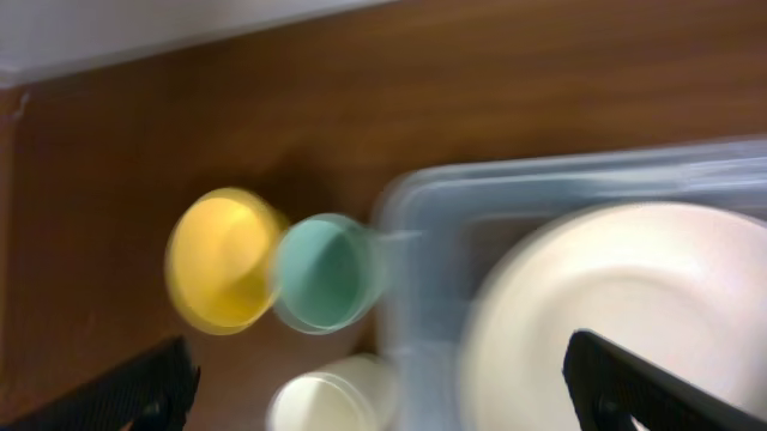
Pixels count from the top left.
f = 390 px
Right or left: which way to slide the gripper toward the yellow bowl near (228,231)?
Hmm, left.
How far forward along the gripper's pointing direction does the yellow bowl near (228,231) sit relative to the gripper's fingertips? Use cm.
27.5 cm in the pointing direction.
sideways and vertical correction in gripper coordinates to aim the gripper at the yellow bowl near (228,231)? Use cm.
It's 15.9 cm left and 11.5 cm down in the gripper's frame.
